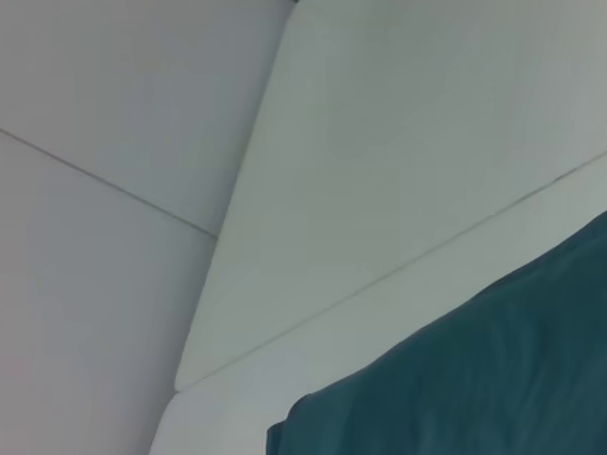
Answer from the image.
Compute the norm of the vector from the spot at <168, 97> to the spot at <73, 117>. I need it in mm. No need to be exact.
~122 millimeters

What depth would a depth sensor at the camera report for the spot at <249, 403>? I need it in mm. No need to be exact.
~738 millimeters

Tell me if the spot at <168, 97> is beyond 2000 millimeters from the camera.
nope

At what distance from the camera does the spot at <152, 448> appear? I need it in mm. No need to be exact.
~903 millimeters

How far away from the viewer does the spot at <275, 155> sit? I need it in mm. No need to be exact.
~990 millimeters

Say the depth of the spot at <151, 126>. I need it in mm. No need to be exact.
~1066 millimeters

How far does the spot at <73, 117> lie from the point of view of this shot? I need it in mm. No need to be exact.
~1020 millimeters

